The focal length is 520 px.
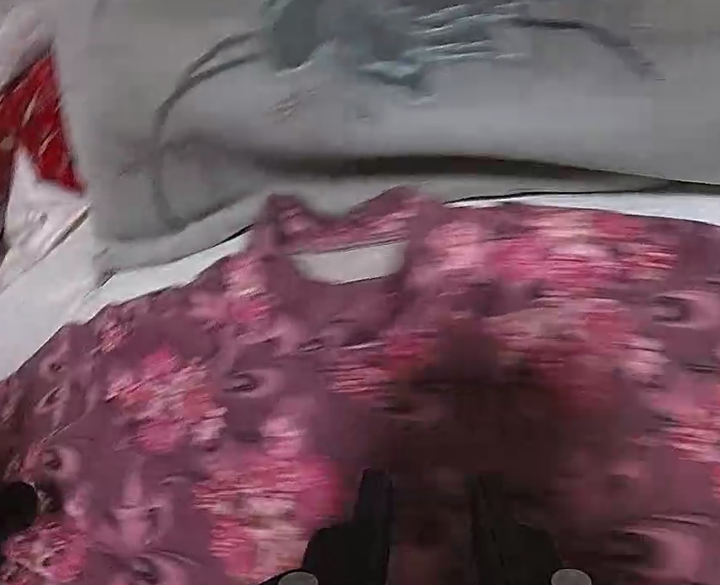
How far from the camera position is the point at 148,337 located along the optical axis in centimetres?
26.5

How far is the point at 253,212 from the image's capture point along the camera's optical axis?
1.021 ft

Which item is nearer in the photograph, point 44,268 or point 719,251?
point 719,251

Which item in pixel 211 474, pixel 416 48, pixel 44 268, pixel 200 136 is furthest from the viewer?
pixel 44 268

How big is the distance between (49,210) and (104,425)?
0.430 m

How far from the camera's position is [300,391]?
7.90 inches

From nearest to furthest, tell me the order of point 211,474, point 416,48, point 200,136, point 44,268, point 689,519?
point 689,519 < point 211,474 < point 416,48 < point 200,136 < point 44,268

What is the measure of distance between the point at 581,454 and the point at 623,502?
22 millimetres

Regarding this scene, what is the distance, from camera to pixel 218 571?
15.8 centimetres

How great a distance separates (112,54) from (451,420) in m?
0.292

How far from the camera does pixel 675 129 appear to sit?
0.193 meters

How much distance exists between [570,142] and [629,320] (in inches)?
3.58

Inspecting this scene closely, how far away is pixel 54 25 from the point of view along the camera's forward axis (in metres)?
0.279

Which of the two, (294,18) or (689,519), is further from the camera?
(294,18)

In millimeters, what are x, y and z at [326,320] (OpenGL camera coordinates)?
(-14, -12, -217)

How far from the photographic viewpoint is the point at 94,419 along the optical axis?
0.797 ft

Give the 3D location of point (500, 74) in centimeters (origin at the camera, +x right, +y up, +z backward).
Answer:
(6.1, 10.0, -21.4)

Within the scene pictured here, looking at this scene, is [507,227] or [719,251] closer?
[719,251]

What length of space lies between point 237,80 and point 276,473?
20.0 cm

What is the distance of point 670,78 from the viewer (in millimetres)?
184

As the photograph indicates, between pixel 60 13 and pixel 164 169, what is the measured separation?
0.148 m

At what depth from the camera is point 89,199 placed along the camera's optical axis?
35.0 cm

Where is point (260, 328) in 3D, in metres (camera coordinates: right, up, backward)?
(-0.045, -0.016, -0.232)
